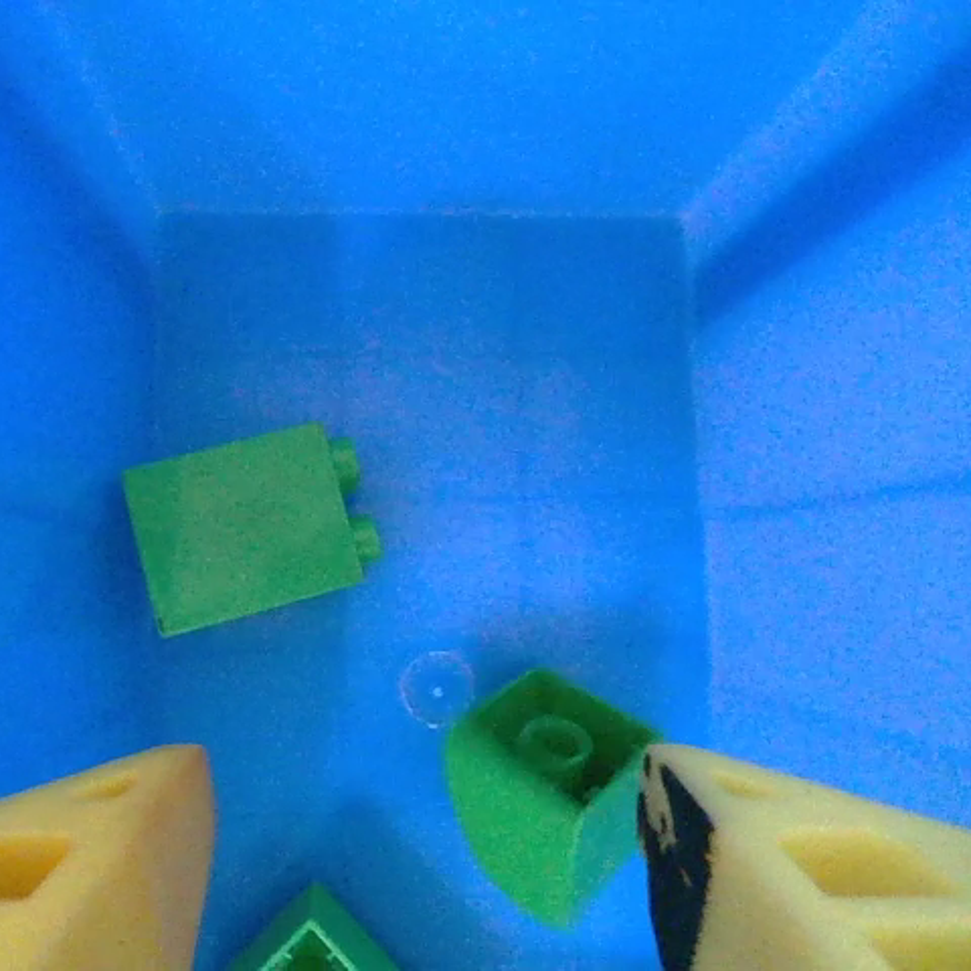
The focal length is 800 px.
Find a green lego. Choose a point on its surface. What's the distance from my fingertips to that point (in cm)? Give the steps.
Where the fingertips would meet: pixel (424, 788), depth ≈ 9.3 cm
Green lego: pixel (243, 526), depth ≈ 14.6 cm
Ahead = object depth - fingertip depth = 14.6 - 9.3 = 5.3 cm
Right of the fingertips ≈ -3.2 cm
Down from the fingertips ≈ -2.8 cm
Distance = sqrt(ahead^2 + right^2 + down^2) = sqrt(5.3^2 + (-3.2)^2 + (-2.8)^2) = 6.8 cm
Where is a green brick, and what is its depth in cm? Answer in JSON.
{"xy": [314, 935], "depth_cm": 15.2}
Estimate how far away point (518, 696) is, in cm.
16.2
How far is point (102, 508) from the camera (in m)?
0.145
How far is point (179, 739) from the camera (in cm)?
17.0
